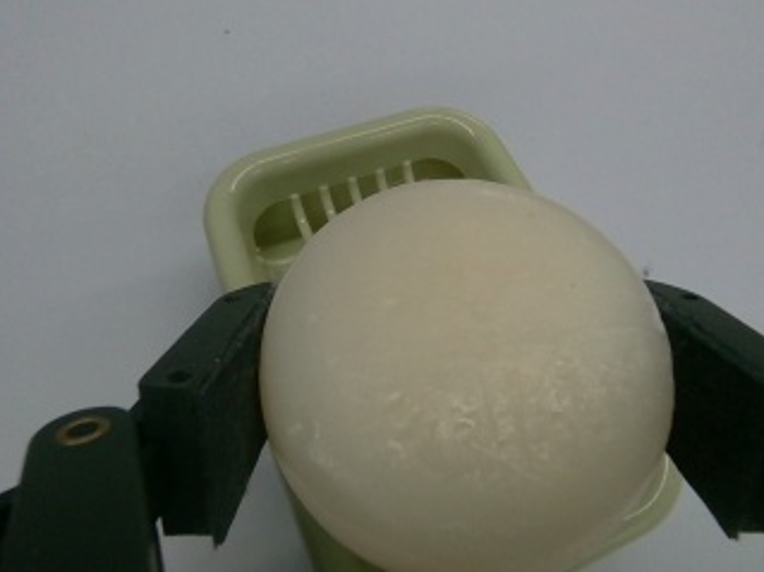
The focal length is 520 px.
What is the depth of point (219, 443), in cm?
7.0
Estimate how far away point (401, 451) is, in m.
0.066
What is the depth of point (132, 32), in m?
0.201
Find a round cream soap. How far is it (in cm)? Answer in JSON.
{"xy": [468, 381], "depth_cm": 6.9}
